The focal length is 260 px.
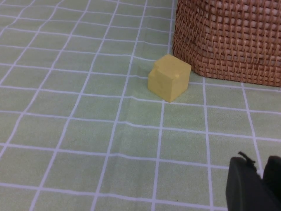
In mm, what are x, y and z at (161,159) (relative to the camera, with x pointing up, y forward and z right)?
(-51, 247, 20)

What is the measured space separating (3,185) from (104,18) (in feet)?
1.001

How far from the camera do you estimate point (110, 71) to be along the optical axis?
33.9 cm

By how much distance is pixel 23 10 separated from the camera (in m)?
0.447

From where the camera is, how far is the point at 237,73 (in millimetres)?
320

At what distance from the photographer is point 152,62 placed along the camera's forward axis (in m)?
0.358

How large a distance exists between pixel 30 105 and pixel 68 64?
0.081 metres

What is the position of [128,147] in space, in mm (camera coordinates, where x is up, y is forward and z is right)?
(-40, 256, -12)

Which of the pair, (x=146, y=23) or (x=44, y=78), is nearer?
(x=44, y=78)

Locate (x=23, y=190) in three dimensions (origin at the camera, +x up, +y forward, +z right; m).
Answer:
(-0.070, 0.223, -0.097)

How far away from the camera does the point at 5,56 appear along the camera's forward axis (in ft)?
1.162

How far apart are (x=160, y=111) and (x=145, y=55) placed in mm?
110

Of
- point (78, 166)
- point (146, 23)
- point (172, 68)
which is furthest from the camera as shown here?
point (146, 23)

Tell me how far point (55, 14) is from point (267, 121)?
1.175 ft

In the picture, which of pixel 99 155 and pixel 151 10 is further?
pixel 151 10

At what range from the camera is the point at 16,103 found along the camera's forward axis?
11.57 inches

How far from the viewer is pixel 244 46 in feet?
0.967

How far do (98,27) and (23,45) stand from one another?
111 millimetres

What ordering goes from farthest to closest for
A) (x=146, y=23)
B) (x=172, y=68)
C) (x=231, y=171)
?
1. (x=146, y=23)
2. (x=172, y=68)
3. (x=231, y=171)

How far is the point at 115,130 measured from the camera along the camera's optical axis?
27.1cm

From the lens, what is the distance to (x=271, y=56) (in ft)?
0.975

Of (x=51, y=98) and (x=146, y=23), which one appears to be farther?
(x=146, y=23)

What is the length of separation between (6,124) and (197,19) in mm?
231
